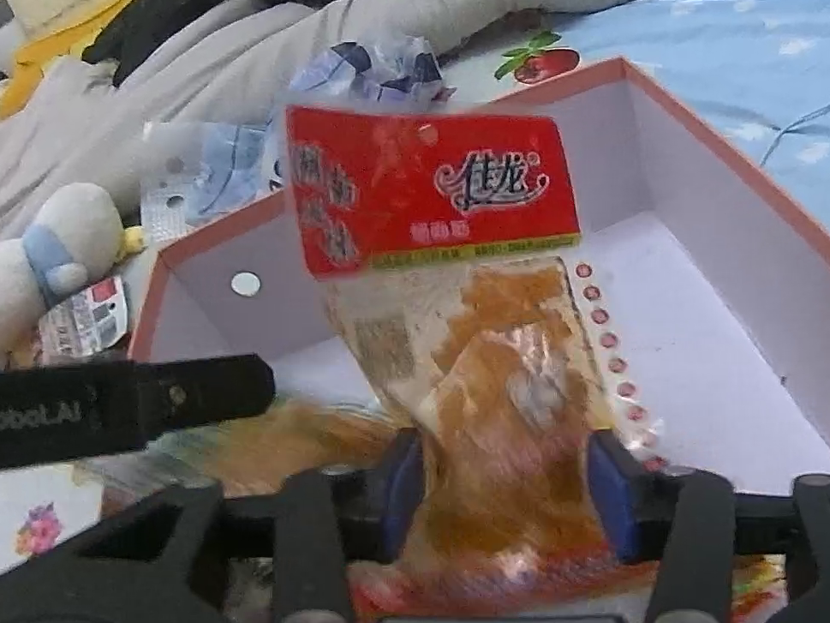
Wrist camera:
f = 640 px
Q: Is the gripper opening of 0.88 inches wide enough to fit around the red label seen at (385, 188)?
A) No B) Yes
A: A
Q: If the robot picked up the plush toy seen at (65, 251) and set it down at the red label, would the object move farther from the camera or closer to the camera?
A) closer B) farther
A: A
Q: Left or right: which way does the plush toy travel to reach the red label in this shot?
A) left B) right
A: B
